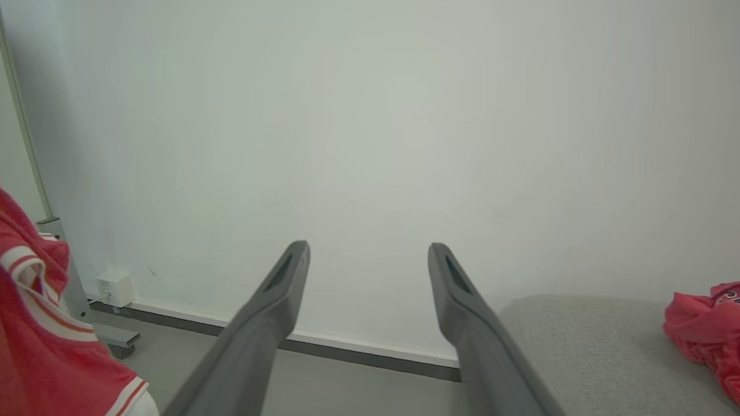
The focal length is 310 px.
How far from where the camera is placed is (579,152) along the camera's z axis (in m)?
0.526

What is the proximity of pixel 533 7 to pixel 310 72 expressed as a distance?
403 millimetres

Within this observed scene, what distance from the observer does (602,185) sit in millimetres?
528

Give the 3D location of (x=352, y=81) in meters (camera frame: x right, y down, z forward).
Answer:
(-0.035, -0.241, 0.592)

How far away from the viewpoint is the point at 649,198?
51.3cm

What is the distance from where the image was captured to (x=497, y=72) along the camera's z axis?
0.529 meters

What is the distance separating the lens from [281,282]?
8.7cm

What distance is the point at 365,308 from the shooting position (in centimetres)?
71.8

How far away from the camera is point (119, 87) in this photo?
0.726 meters

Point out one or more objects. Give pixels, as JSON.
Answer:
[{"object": "metal post", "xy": [72, 282]}, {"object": "clothing", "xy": [34, 331]}]

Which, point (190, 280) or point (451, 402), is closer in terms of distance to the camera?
point (451, 402)

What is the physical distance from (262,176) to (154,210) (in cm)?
35.5

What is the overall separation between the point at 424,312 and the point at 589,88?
0.536 meters

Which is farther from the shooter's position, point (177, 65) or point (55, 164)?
point (55, 164)

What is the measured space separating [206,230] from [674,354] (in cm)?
90.3

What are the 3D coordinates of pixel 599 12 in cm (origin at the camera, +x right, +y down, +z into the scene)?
(36.0, -30.9, 47.0)

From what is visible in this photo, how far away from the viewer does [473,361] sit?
67 millimetres

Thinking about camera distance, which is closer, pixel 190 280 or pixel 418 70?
pixel 418 70
